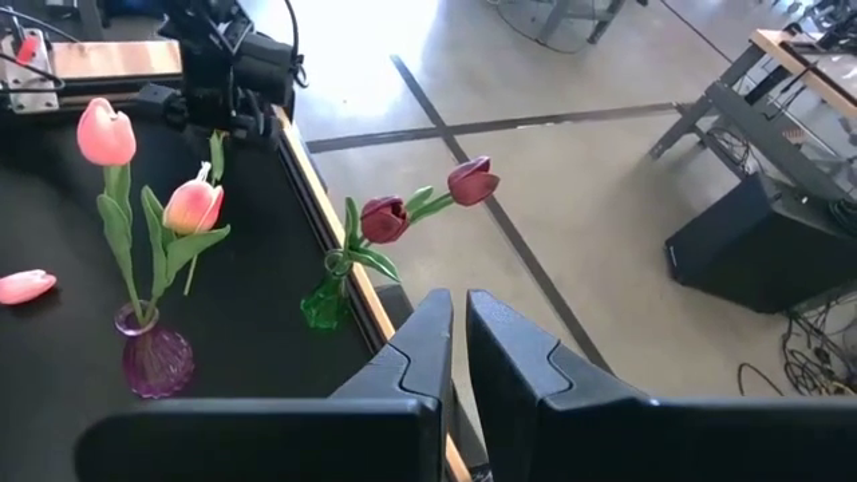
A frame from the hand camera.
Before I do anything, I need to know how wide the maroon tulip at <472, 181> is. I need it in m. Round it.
Around 0.04 m
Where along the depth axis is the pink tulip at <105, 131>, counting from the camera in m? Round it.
Around 0.28 m
